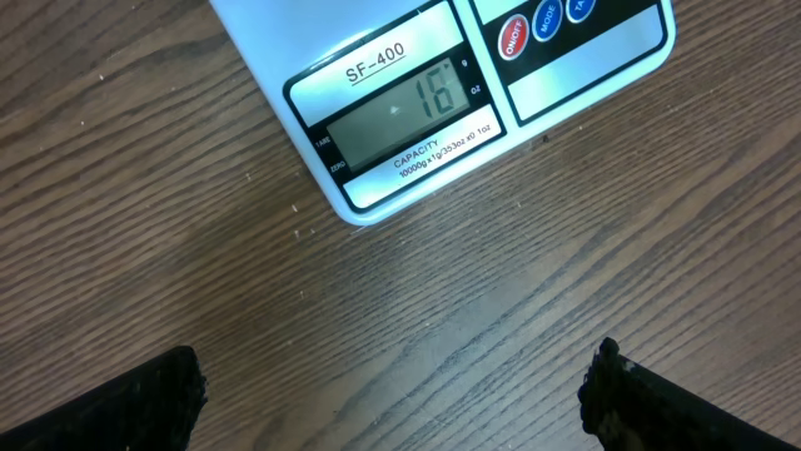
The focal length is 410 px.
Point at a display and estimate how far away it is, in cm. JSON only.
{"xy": [427, 99], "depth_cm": 15.0}
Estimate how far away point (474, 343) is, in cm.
19.5
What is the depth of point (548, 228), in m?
0.186
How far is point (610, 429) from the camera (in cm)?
9.0
